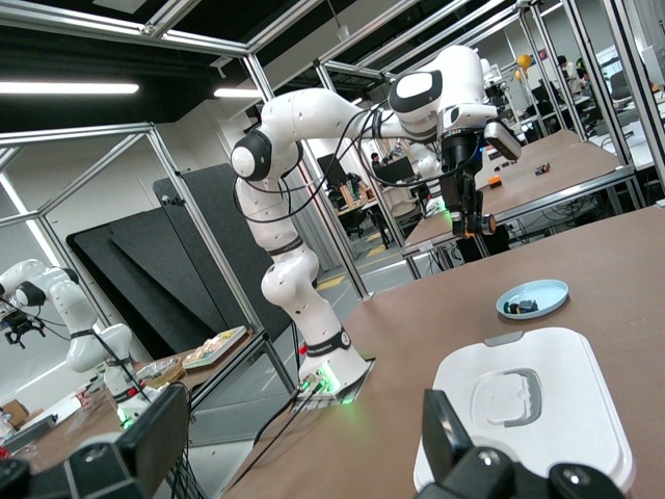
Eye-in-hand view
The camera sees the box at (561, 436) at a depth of 44 centimetres.
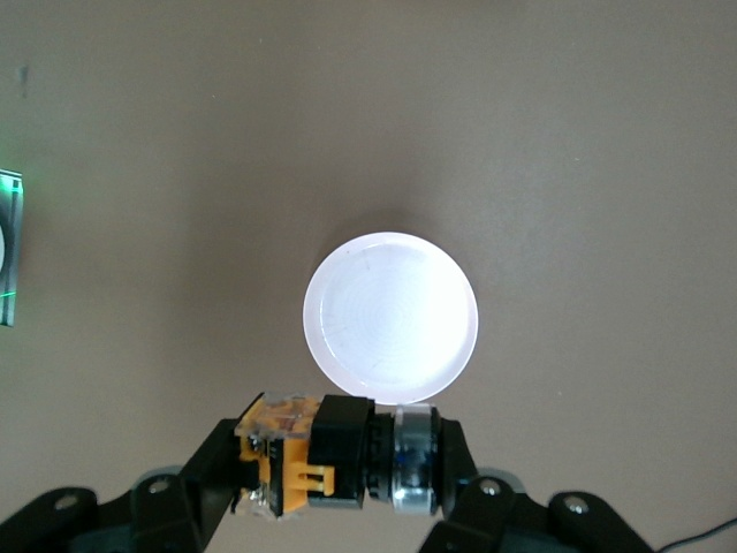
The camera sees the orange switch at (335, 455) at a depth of 13 centimetres.
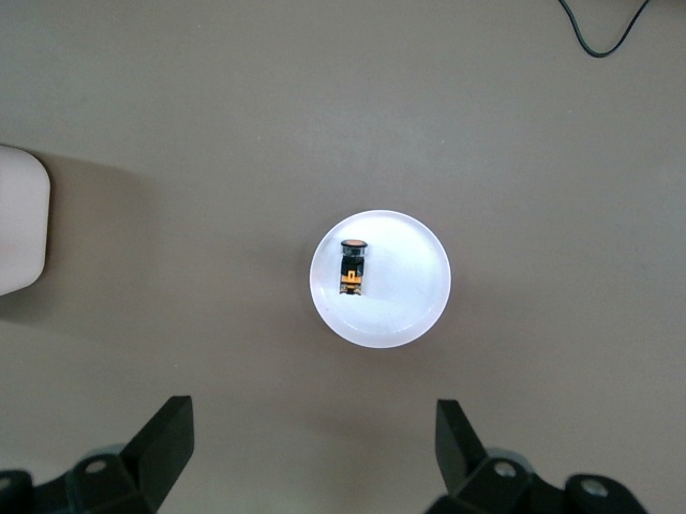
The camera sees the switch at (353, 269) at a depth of 53 centimetres.
